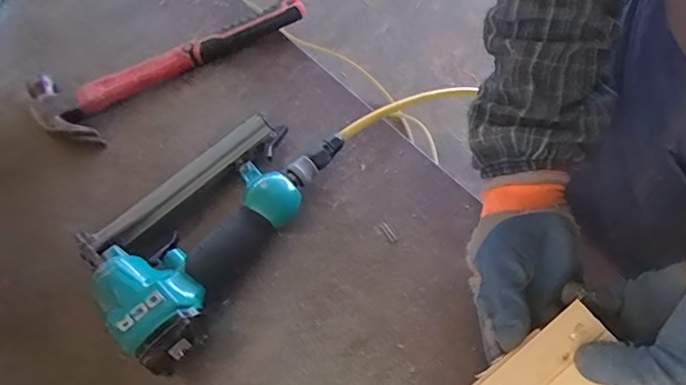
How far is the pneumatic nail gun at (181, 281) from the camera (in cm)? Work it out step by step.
Edge pixels: (337, 135), (157, 375)
Actual size ≈ 28.9 cm
Apparent size = √((337 - 157)² + (375 - 135)²) = 300 px
Focal length ≈ 500 px
Depth = focal length × actual size / apparent size = 500 × 28.9 / 300 = 48.2 cm
